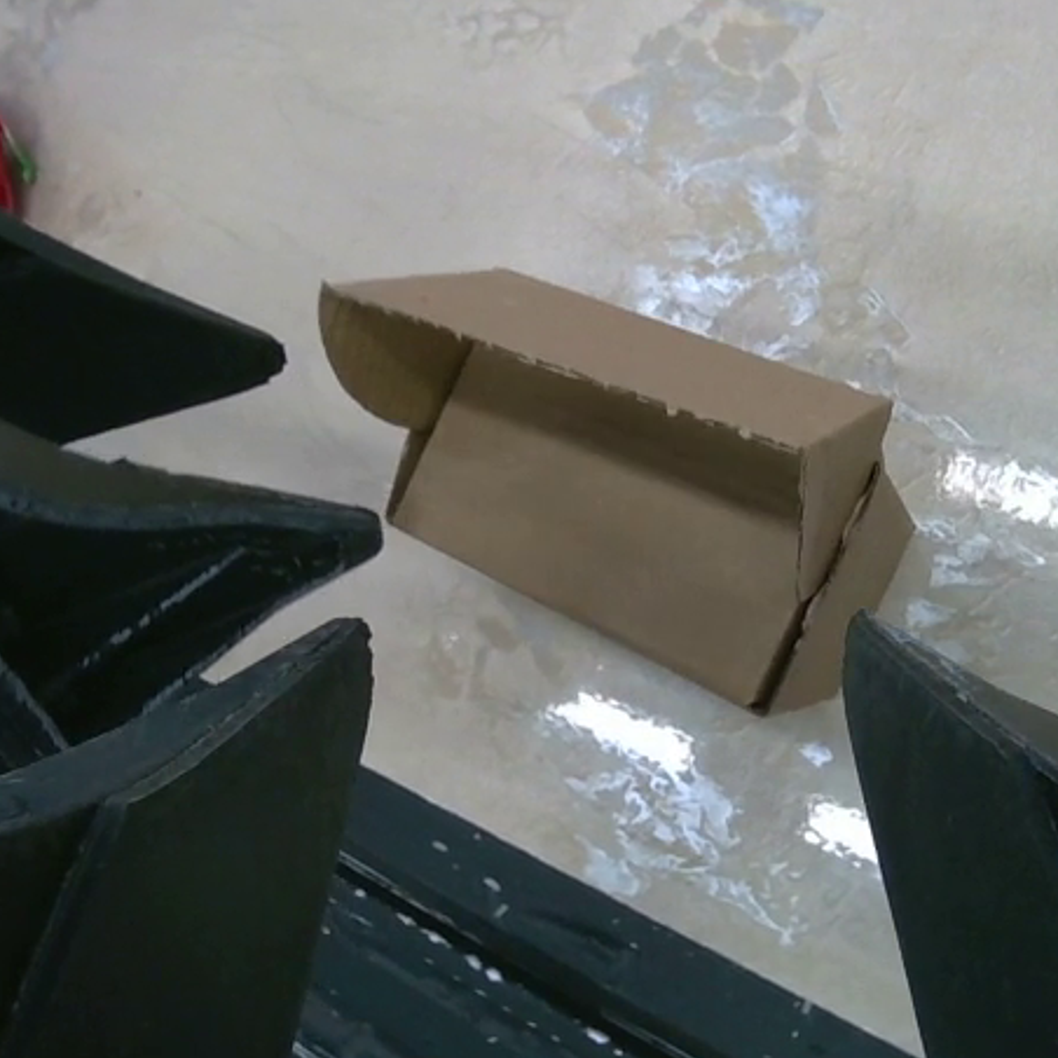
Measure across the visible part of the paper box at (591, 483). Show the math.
Actual size: about 7.0 cm
Endpoints: (550, 606), (648, 318)
Size in pixels = sqrt((648 - 550)^2 + (606 - 318)^2) = 304 px
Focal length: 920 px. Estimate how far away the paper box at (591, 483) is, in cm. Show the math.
Depth = focal length * actual size / size in pixels = 920 * 7.0 / 304 = 21.2 cm
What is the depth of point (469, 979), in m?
0.32
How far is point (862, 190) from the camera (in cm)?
30.3
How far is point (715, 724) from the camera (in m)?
0.30
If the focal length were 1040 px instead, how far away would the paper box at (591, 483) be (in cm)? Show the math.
Depth = focal length * actual size / size in pixels = 1040 * 7.0 / 304 = 23.9 cm
